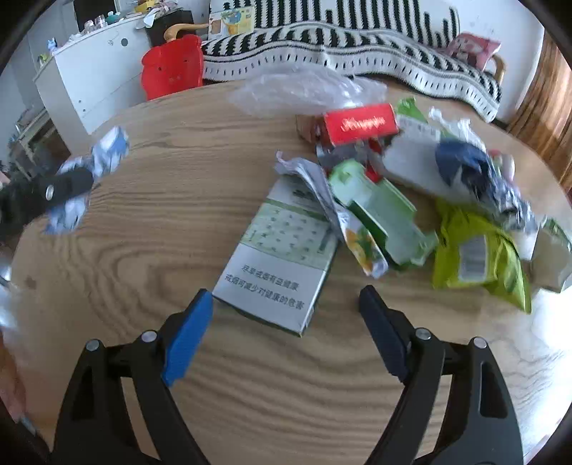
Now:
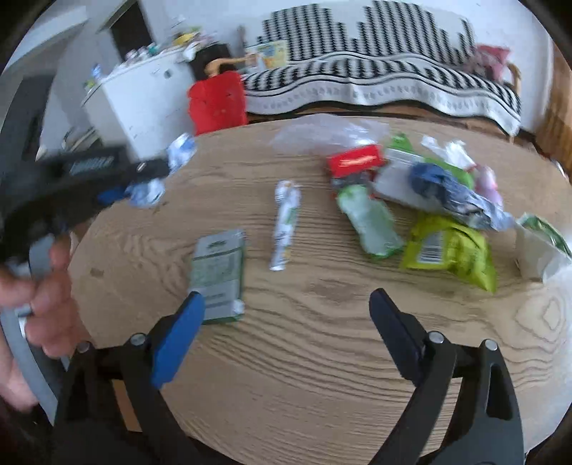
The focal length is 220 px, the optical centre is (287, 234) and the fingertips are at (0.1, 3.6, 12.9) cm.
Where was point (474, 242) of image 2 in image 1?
[515, 252]
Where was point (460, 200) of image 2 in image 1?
[500, 196]
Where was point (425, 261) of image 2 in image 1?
[468, 278]
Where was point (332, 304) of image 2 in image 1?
[333, 342]
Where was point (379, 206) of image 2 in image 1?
[391, 191]
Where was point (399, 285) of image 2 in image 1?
[414, 301]
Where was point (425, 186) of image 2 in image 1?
[456, 170]
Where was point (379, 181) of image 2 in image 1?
[387, 156]
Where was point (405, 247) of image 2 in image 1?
[435, 254]
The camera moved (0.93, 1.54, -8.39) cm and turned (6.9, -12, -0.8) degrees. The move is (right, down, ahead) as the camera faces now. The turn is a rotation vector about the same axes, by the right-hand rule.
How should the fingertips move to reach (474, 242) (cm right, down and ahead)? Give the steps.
In image 1: (515, 252)
Lens distortion: too large to triangulate
Estimated depth ≈ 13.8 cm
Right of the camera ≈ 16.2 cm
Down from the camera ≈ 0.7 cm
Offset = (right, down, depth) - fingertips = (16.2, 0.7, 13.8) - (0.1, 3.6, 12.9) = (16.1, -2.9, 0.9) cm
Between the fingers? no
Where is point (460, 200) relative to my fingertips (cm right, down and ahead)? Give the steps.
In image 1: (500, 196)
Lens distortion: too large to triangulate
Estimated depth ≈ 14.9 cm
Right of the camera ≈ 15.6 cm
Down from the camera ≈ -3.0 cm
Offset = (right, down, depth) - fingertips = (15.6, -3.0, 14.9) - (0.1, 3.6, 12.9) = (15.5, -6.6, 2.0) cm
Between the fingers? no
